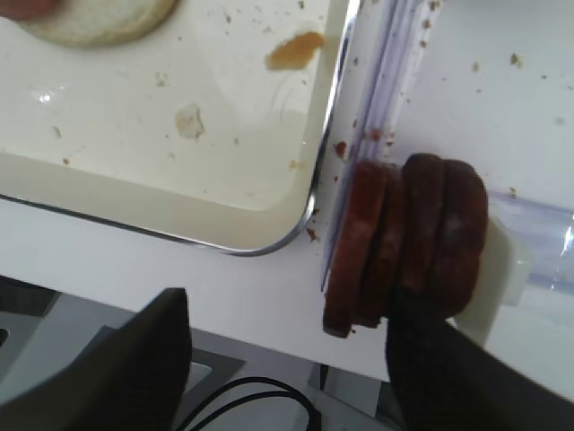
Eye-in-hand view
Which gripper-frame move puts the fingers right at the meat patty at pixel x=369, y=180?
24 mm right; 33 mm up; 24 mm forward
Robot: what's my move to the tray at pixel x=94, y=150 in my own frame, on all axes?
86 mm left; 24 mm up; 93 mm forward
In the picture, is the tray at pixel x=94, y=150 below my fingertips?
no
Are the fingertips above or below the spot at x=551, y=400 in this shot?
above
